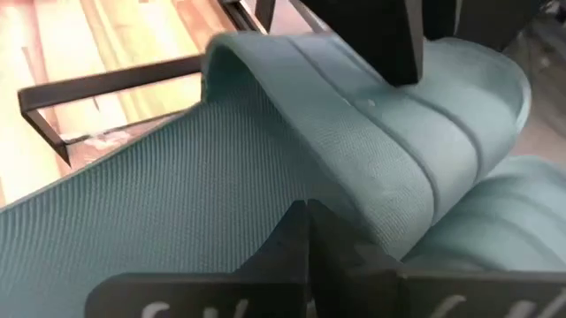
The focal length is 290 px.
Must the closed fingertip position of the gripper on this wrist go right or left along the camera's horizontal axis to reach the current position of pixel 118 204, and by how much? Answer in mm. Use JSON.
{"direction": "left", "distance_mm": 73}

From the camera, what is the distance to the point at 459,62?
131 millimetres

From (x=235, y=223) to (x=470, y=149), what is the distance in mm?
97

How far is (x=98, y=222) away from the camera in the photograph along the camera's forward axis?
0.11m

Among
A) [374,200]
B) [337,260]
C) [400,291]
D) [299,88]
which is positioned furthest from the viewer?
[299,88]

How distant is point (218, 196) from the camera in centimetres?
12.1

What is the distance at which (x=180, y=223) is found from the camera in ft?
0.37

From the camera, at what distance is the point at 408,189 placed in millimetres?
98

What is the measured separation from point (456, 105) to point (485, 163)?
26 mm

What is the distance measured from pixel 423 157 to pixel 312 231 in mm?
50

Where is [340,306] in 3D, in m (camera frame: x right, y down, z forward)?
(0.013, 0.033, 0.065)

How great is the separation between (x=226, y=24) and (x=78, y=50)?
172mm

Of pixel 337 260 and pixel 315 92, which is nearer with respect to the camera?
pixel 337 260

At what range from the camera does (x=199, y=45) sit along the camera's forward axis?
0.35 meters

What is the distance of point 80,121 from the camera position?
0.27 m

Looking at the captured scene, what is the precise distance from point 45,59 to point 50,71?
0.67 inches

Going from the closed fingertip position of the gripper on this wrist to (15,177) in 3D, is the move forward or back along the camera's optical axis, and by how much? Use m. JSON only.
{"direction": "forward", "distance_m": 0.129}

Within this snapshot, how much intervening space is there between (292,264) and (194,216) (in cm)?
6.6

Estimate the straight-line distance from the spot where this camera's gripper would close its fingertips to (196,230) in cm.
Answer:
4.5

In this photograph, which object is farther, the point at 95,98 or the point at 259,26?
the point at 259,26

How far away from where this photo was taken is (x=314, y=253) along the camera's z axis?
0.09 metres

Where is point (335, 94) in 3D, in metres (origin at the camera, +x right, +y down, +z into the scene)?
(0.022, -0.027, 0.114)

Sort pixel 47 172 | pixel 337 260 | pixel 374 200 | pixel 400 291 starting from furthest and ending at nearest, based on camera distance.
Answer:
pixel 47 172
pixel 374 200
pixel 337 260
pixel 400 291

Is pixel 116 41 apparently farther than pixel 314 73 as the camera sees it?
Yes

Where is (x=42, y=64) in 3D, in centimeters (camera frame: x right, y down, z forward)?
(-24.1, -9.7, 28.7)

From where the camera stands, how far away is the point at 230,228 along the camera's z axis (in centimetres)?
11.7

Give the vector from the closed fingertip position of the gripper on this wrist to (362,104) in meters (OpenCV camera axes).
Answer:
(0.021, -0.041, 0.003)
